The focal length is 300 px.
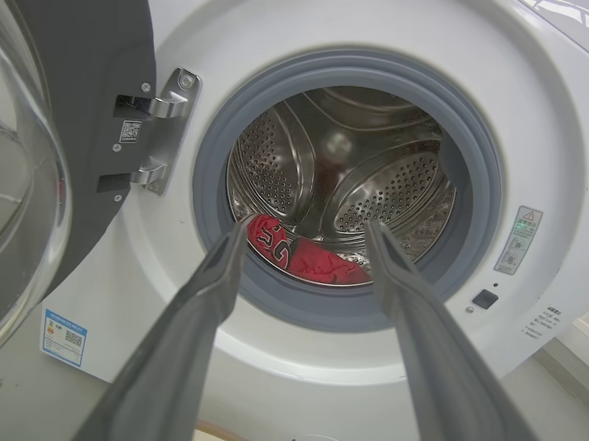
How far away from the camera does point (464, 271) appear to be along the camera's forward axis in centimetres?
34.4

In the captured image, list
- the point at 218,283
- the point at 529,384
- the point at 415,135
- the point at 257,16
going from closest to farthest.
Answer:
the point at 218,283 → the point at 257,16 → the point at 415,135 → the point at 529,384

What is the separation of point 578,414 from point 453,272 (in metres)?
1.439

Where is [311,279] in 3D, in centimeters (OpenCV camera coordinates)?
(2.7, 9.7, 49.7)

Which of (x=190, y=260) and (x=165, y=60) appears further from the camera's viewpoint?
(x=190, y=260)

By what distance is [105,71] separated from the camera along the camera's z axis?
8.55 inches

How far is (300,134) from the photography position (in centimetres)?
68.2

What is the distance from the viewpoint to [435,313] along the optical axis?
6.6cm

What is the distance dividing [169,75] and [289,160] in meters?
0.438

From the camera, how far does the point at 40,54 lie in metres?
0.181

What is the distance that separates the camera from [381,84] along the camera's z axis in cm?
27.4

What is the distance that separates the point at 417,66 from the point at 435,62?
16 mm

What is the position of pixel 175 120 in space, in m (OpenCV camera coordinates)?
(-0.123, -0.102, 0.313)

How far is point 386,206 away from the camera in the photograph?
2.424 feet

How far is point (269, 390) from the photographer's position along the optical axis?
0.458 meters

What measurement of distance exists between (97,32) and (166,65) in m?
0.094

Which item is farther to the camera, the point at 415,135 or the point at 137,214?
the point at 415,135

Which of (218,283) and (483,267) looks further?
(483,267)

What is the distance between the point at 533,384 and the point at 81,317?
5.123 ft

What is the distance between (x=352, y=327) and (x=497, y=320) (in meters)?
0.182

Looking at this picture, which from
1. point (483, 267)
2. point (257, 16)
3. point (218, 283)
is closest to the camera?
point (218, 283)

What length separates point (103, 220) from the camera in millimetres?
302

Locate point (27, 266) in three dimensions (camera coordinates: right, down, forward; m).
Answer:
(-0.159, 0.027, 0.184)
